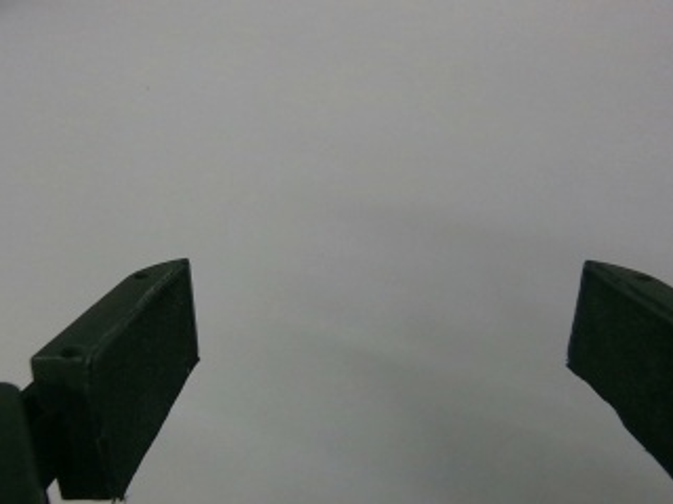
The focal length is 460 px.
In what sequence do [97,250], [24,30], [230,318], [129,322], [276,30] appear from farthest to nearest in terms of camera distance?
[24,30], [276,30], [97,250], [230,318], [129,322]

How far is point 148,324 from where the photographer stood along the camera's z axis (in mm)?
77

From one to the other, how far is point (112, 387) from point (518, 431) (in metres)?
0.112

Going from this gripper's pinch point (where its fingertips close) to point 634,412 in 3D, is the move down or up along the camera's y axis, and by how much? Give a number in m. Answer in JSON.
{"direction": "down", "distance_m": 0.023}

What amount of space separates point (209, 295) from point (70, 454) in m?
0.109

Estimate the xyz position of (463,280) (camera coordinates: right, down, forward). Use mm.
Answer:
(46, 10, 164)

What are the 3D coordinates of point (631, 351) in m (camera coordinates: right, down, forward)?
(0.054, 0.018, 0.082)

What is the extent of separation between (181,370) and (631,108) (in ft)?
0.759

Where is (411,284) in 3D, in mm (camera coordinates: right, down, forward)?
(27, 12, 166)

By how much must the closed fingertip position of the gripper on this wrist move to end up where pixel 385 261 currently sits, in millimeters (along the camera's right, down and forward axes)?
(8, -3, 61)

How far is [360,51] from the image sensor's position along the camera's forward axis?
0.270 metres

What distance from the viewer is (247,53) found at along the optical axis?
0.282m

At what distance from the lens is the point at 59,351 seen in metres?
0.064

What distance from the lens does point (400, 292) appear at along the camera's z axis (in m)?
0.164

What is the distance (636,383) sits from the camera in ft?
0.267

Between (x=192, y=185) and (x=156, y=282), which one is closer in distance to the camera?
(x=156, y=282)

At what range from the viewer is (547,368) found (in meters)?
0.142

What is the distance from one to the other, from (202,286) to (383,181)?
8.8cm

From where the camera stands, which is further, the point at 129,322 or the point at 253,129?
the point at 253,129

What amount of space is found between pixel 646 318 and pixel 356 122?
0.568 feet

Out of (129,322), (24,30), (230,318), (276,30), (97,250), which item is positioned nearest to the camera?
(129,322)

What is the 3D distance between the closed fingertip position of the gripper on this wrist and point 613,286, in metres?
0.050

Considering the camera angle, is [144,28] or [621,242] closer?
[621,242]

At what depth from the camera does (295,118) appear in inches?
9.25

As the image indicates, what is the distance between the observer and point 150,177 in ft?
0.713

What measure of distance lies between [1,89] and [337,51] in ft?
0.690

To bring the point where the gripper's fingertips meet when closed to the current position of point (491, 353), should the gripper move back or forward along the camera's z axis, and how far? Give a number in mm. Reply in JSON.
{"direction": "forward", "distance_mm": 34}
